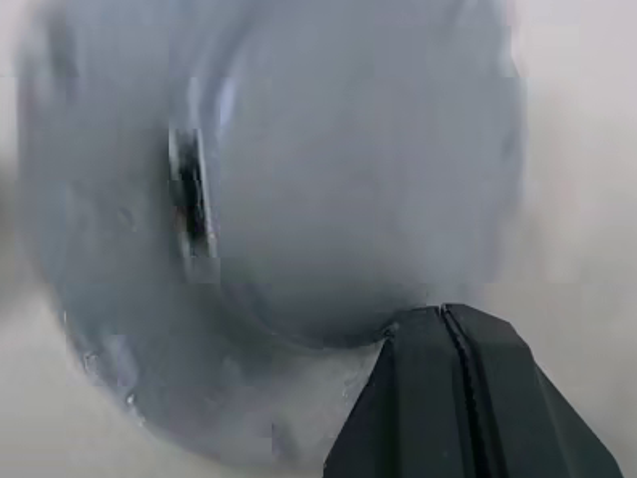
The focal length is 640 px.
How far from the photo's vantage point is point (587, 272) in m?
0.141

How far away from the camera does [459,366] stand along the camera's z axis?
72 millimetres

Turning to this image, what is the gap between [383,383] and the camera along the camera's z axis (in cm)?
7.2

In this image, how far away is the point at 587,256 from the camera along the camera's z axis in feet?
0.465
